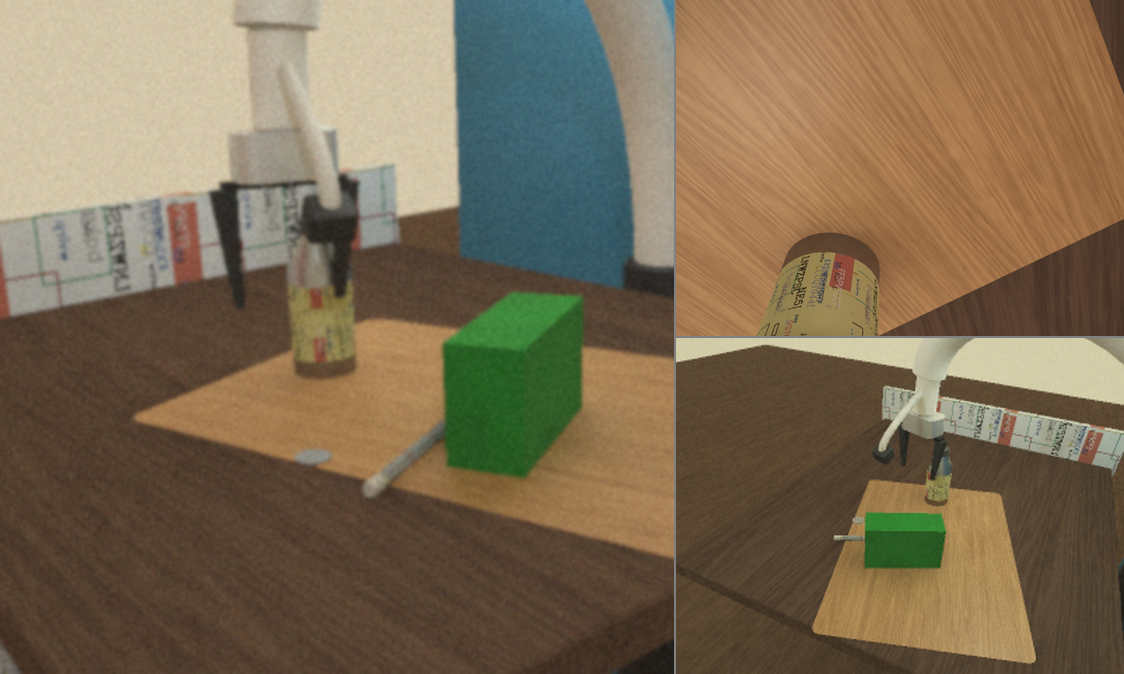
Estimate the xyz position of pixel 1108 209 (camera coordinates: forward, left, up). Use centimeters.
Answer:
(17.8, -10.9, -2.2)

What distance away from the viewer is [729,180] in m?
0.163

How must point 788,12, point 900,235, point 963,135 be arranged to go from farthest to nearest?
point 900,235, point 963,135, point 788,12

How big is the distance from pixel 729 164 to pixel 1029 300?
0.188m

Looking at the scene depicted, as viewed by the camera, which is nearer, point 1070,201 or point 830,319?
point 830,319

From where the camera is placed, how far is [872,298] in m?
0.162

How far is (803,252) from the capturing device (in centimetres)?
17.0

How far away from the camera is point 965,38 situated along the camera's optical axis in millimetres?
135

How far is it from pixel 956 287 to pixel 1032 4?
15.3cm

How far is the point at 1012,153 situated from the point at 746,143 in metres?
0.123

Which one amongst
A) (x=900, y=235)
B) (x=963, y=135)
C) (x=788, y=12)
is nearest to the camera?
(x=788, y=12)

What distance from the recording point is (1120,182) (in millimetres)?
170

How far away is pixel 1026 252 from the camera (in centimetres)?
19.1

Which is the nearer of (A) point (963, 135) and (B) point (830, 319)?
(B) point (830, 319)

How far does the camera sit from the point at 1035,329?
0.224 m

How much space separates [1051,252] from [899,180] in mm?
98

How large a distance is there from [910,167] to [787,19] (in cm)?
8.1

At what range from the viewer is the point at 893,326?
0.714 feet

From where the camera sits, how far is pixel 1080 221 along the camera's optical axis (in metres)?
0.181

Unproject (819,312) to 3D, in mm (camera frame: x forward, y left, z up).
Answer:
(137, 33, -58)

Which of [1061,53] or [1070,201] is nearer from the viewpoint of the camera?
[1061,53]

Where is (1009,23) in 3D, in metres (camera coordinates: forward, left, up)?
(0.133, -0.043, 0.056)

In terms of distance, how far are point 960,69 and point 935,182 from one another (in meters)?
0.055
